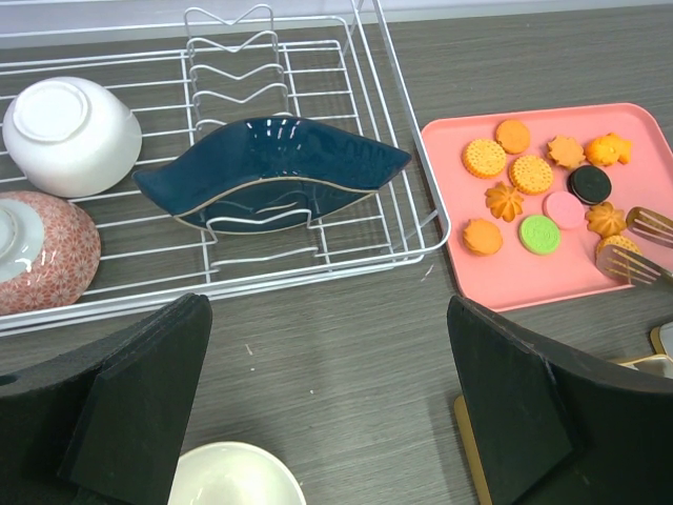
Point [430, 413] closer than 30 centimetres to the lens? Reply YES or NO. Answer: NO
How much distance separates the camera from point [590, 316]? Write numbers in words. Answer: forty-two centimetres
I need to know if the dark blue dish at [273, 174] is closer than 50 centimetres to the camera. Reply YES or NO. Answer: YES
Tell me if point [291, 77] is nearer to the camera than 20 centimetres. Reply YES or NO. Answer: NO
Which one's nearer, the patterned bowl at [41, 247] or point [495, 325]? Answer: point [495, 325]
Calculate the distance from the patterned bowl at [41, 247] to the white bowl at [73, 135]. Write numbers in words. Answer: nine centimetres
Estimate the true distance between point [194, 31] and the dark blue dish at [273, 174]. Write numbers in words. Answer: thirty centimetres
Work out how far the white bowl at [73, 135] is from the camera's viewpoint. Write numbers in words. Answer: thirty-three centimetres
